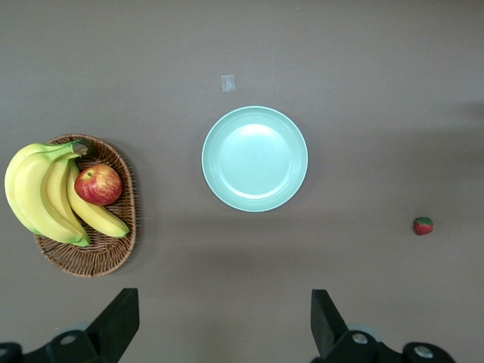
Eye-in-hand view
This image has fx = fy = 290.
**What distance separates the wicker basket located at (94, 260) from the mint-green plate located at (254, 154)?**
About 15.2 inches.

**Ignore everything else; how wide is the mint-green plate?**
About 7.7 inches.

